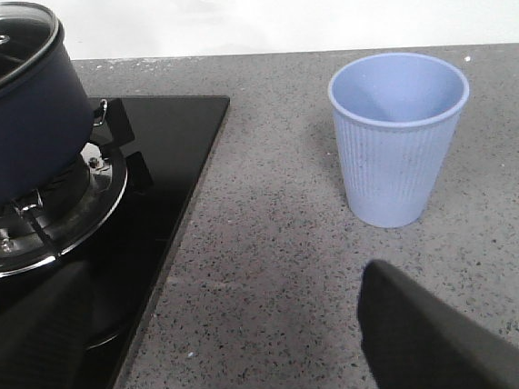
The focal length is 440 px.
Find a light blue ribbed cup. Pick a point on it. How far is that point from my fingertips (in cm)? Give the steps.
Where the fingertips would meet: pixel (234, 293), depth ≈ 11.7 cm
Light blue ribbed cup: pixel (398, 102), depth ≈ 31.7 cm
Forward = object depth - fingertip depth = 31.7 - 11.7 = 20.0 cm
Right of the fingertips ≈ 11.7 cm
Down from the fingertips ≈ -8.1 cm
Distance = √(forward² + right² + down²) = √(20.0² + 11.7² + (-8.1)²) = 24.5 cm
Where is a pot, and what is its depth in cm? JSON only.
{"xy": [14, 111], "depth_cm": 29.2}
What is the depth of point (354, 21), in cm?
49.9
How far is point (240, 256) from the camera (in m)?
0.334
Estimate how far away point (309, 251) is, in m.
0.327
